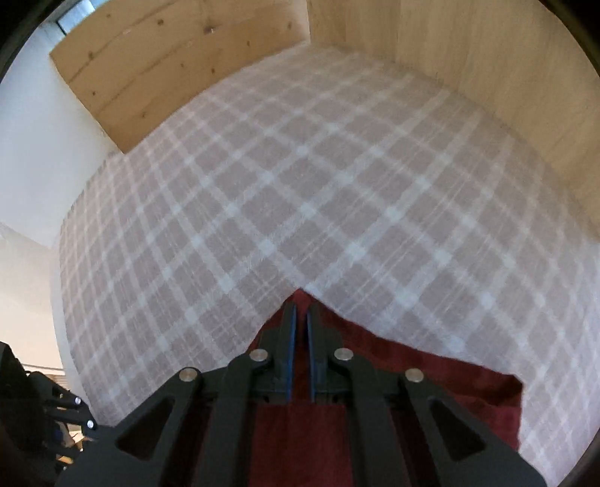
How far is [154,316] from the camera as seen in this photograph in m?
0.183

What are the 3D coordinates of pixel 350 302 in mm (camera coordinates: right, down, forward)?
(35, 36, 156)

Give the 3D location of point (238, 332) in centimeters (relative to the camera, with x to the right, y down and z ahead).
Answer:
(-4.6, 6.2, 16.4)

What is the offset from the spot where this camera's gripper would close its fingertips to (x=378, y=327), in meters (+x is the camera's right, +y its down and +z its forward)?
(0.053, 0.016, 0.017)

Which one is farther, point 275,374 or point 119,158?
point 119,158

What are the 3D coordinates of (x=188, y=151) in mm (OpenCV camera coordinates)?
(-140, -125, 249)

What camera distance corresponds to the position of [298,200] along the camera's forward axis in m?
0.192

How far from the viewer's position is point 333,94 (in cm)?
23.5

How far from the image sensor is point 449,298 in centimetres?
14.1

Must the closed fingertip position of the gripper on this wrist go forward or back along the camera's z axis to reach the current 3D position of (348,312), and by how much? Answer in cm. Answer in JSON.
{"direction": "forward", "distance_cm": 2.5}

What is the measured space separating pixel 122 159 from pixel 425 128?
1.514 ft

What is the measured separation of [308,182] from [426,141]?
131 millimetres

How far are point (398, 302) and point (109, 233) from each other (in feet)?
1.142

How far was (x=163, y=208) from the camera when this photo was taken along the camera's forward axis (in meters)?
0.225

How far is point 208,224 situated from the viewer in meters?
0.203

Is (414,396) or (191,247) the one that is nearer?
(414,396)

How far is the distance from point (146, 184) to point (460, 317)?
1.205 feet

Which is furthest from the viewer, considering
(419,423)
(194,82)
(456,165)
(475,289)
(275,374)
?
(194,82)

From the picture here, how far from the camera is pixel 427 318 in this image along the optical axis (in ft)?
0.460

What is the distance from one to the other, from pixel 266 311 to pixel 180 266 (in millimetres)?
95

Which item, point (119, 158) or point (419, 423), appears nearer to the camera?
point (419, 423)

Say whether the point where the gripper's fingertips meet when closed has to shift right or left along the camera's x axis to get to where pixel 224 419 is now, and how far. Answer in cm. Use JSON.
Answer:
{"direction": "left", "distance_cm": 2.2}

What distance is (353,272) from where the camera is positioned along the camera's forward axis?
0.534ft

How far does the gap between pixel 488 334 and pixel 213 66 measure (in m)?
0.493

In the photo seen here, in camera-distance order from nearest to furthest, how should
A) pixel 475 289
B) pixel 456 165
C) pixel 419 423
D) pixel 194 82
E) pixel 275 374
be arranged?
pixel 419 423, pixel 275 374, pixel 475 289, pixel 456 165, pixel 194 82

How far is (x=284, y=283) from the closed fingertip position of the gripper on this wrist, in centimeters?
4.5

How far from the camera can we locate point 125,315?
190mm
